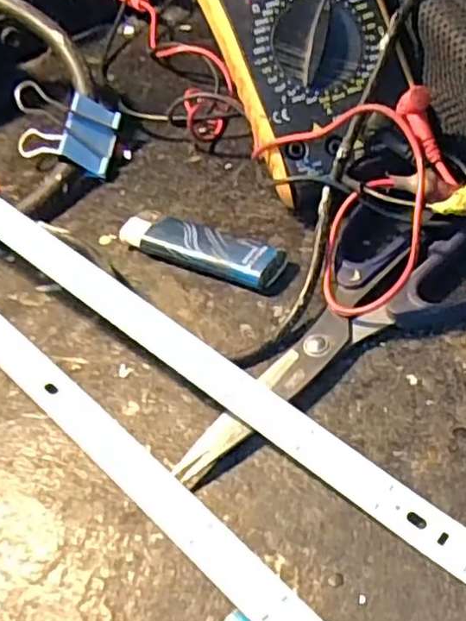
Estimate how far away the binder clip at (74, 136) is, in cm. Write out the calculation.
Edges: (13, 94), (120, 125)
Real span ≈ 6.2 cm
Span in pixels = sqrt((120 - 13)^2 + (125 - 94)^2) = 111 px
Focal length ≈ 670 px
Distance from the camera = focal length * real span / span in pixels = 670 * 6.2 / 111 = 37.4 cm
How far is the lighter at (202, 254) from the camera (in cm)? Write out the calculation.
Edges: (122, 226), (281, 276)
Real span ≈ 7.8 cm
Span in pixels = sqrt((281 - 122)^2 + (276 - 226)^2) = 167 px
Distance from the camera = focal length * real span / span in pixels = 670 * 7.8 / 167 = 31.3 cm
